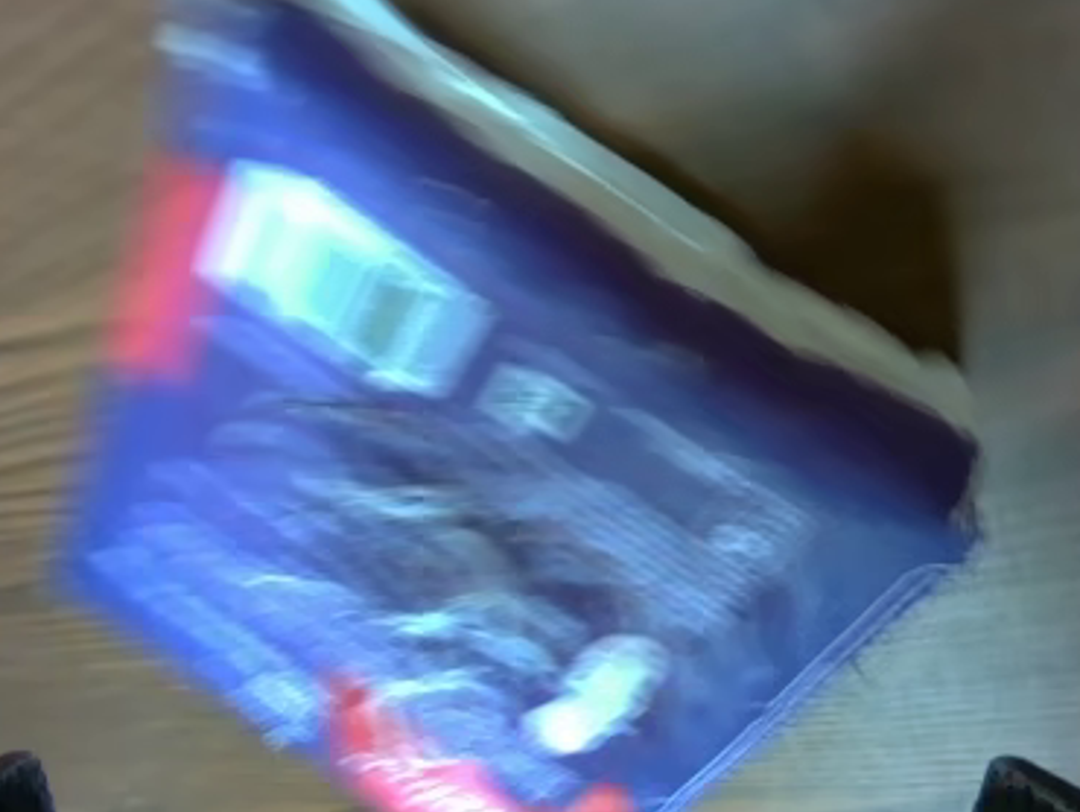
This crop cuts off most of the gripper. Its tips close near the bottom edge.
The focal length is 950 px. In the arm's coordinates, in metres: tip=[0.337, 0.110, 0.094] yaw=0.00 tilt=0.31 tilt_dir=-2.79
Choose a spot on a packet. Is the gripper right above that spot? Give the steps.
Packet: pixel (526, 486)
Going straight down, the gripper lands at: (606, 544)
Error right in the image: about -0.012 m
Error up in the image: about 0.007 m
Image right, in the arm's axes = (cos(yaw), sin(yaw)) = (cos(0.00), sin(0.00)) = (1.000, 0.000)
Image up, in the arm's axes = (-sin(yaw), cos(yaw)) = (0.000, 1.000)
Move = error right * image right + error up * image up = -0.012 * (1.000, 0.000) + 0.007 * (0.000, 1.000) = (-0.012, 0.007) m
Goal = tip + move = (0.337, 0.110) + (-0.012, 0.007) = (0.325, 0.117) m
Distance to move = sqrt((-0.012)^2 + 0.007^2) = 0.014 m
Lined up (within 0.02 m)? 0.014 < 0.02, so yes
